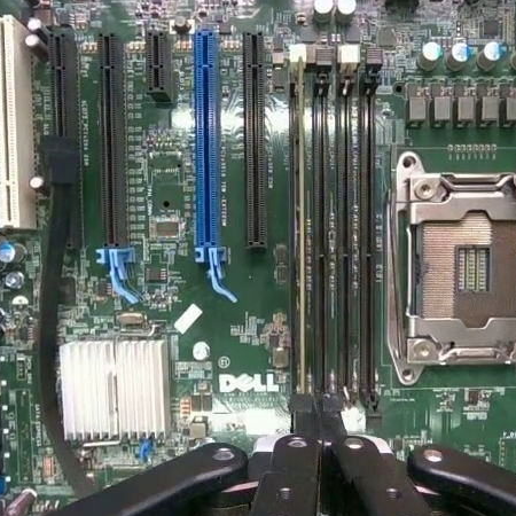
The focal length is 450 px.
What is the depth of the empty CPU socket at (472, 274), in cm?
19.6
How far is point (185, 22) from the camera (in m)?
0.19
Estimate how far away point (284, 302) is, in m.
0.20
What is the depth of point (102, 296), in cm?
19.9
